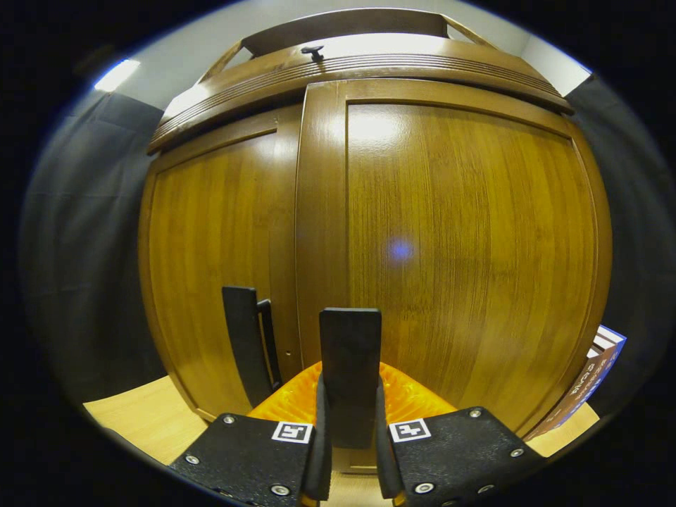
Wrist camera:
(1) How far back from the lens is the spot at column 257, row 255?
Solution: I'd say 7.9 in.
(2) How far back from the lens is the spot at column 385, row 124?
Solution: I'd say 5.8 in.
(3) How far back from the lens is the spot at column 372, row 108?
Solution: I'd say 5.9 in.
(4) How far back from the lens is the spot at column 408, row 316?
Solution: I'd say 6.0 in.
